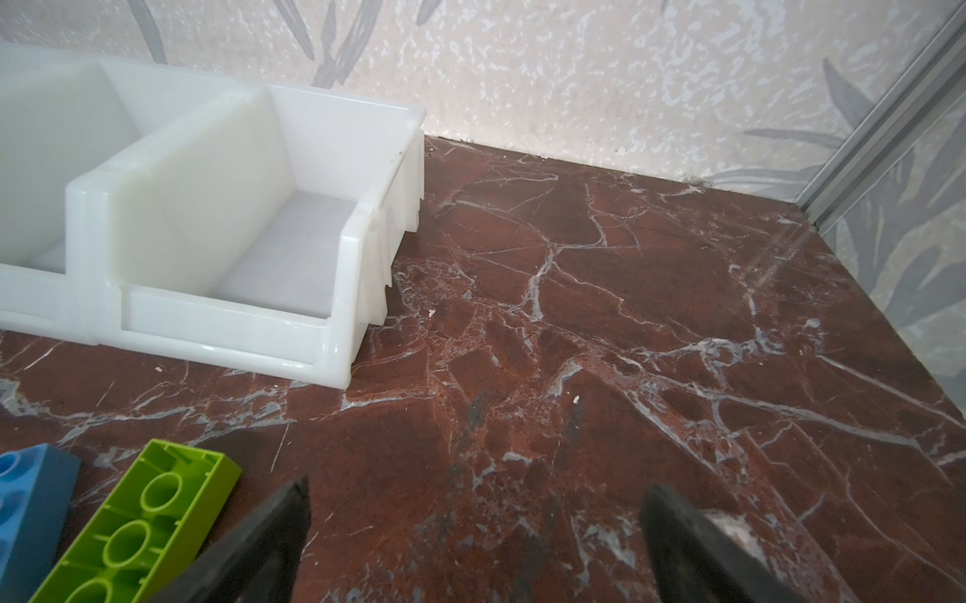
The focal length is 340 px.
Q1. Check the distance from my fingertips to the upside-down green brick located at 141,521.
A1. About 124 mm.

